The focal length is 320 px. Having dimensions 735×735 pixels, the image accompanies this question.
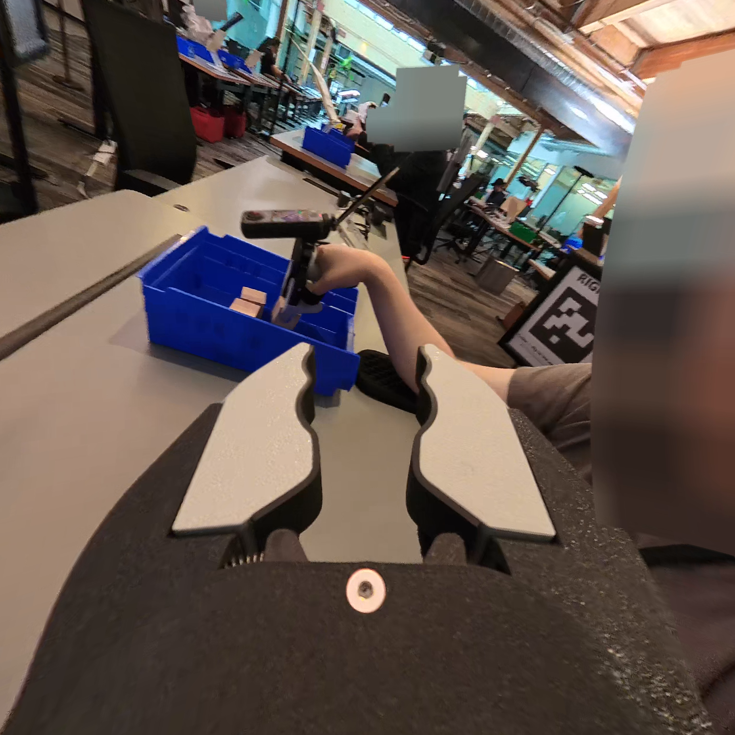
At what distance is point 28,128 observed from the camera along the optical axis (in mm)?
2213

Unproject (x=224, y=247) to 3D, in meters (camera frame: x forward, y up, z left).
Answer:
(0.546, 0.204, 0.242)

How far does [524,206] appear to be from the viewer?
4229 mm

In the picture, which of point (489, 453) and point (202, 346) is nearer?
point (489, 453)

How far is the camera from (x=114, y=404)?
0.35 m

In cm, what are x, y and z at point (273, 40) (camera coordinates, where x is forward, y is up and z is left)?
(430.0, 440.4, 124.8)

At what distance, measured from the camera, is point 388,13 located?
4.86 metres

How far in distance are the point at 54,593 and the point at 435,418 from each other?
320 millimetres

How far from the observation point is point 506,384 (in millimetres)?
490

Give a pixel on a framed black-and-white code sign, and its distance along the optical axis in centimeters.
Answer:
[565,320], 81.5 centimeters

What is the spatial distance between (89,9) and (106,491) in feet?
4.40

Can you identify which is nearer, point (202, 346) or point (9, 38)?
point (202, 346)

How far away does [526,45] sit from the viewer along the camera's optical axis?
4.45 meters

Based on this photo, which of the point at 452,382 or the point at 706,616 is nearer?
the point at 452,382

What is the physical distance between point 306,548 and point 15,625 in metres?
0.21

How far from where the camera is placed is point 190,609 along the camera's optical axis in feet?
0.15

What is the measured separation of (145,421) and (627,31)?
7.44 metres

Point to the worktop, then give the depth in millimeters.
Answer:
(71,398), 336 millimeters

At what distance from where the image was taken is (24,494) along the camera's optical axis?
26.6cm
